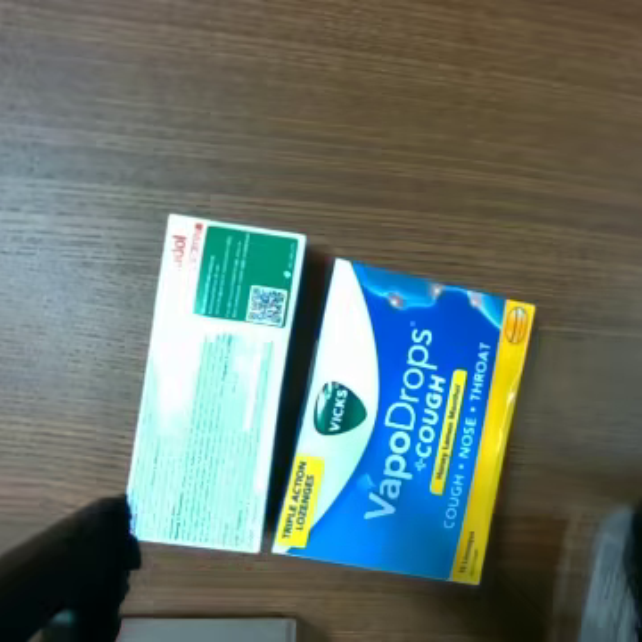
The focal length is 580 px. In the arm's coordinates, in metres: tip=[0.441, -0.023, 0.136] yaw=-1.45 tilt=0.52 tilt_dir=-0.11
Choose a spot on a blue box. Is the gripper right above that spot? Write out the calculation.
Blue box: pixel (409, 428)
Where the gripper would land: (337, 430)
Gap right in the image ~ 0.027 m
Gap up in the image ~ 0.001 m
Image right, in the arm's axes = (cos(yaw), sin(yaw)) = (cos(-1.45), sin(-1.45)) = (0.121, -0.993)
Image up, in the arm's axes = (-sin(yaw), cos(yaw)) = (0.993, 0.121)
Move = gap right * image right + gap up * image up = 0.027 * (0.121, -0.993) + 0.001 * (0.993, 0.121) = (0.004, -0.027) m
Target = tip + move = (0.441, -0.023) + (0.004, -0.027) = (0.445, -0.050) m
Distance to move = sqrt(0.004**2 + (-0.027)**2) = 0.027 m
Lined up (within 0.02 m)? 0.027 >= 0.02, so no
